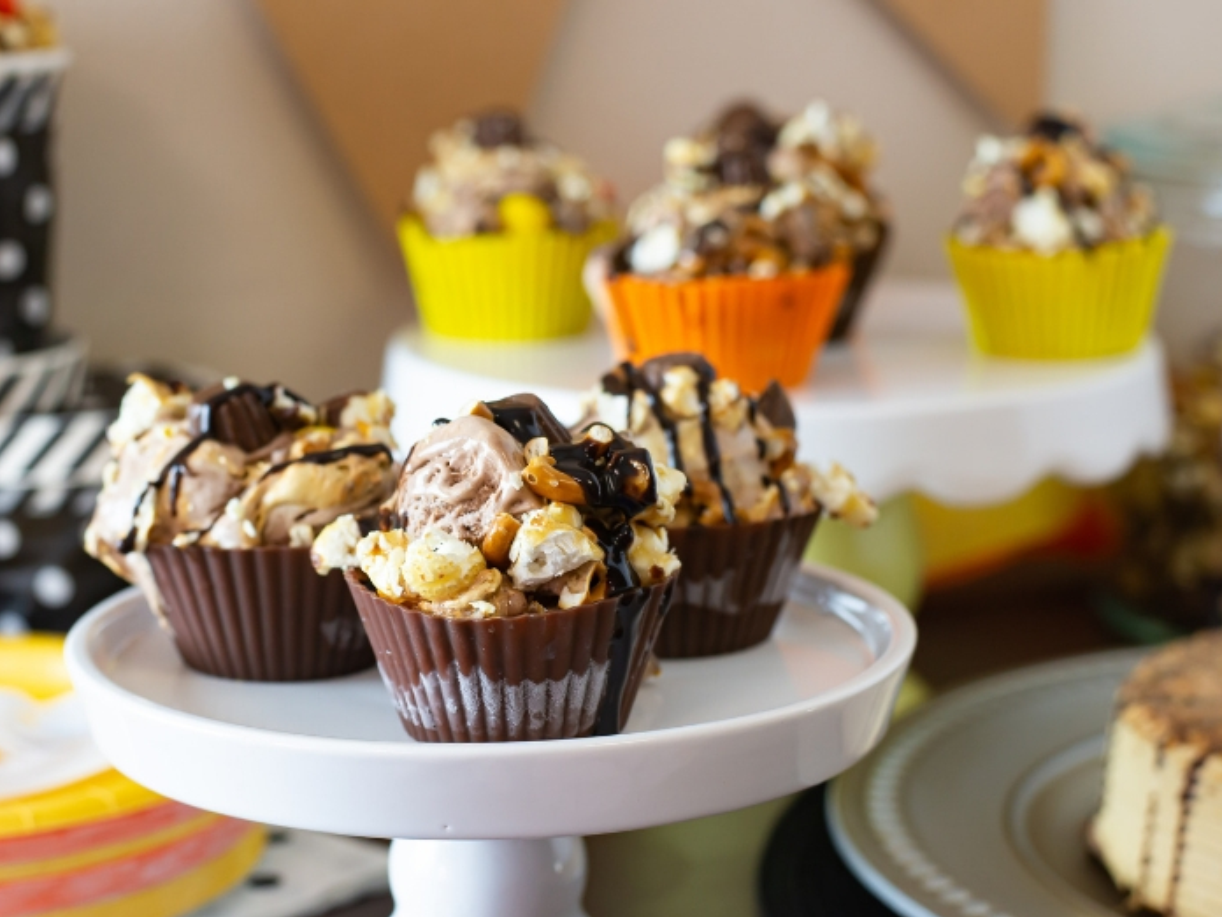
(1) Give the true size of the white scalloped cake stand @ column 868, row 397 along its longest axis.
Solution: Approximately 0.266 meters.
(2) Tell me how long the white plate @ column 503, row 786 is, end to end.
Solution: I'd put the white plate @ column 503, row 786 at 0.185 meters.
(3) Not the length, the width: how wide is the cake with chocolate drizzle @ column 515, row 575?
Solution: Approximately 0.085 meters.
